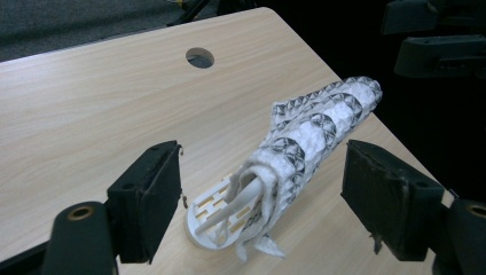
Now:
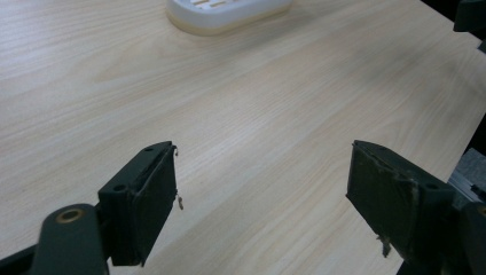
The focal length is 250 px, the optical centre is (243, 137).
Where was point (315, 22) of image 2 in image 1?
[312, 203]
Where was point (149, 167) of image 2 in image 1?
on the gripper
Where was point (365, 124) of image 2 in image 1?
out of view
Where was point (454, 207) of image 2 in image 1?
on the gripper
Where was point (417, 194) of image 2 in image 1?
on the gripper
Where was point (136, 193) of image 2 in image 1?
on the gripper
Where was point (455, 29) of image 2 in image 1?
moved
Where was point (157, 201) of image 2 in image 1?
on the gripper
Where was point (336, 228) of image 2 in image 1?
out of view
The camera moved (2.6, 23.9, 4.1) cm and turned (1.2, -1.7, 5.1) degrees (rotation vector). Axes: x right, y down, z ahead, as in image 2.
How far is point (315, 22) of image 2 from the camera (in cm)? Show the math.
In image 1: (312, 203)
Lens distortion: small
Corrected for the turn = (312, 203) rotated by (-1.2, 1.7, -5.1) degrees = (326, 202)
Disparity in y = 202 − 22 = 180 px
Pixels from centre = 202 − 137 = 65 px
Depth = (focal length × move down − pixels from centre × move ahead) / disparity = (250 × 23.9 − 65 × 4.1) / 180 = (5975 − 266.5) / 180 = 5708.5 / 180 = 31.7 cm
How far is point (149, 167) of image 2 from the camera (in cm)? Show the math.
In image 1: it moves with the camera, so can't triangulate
Depth by eye ≈ 6.8 cm
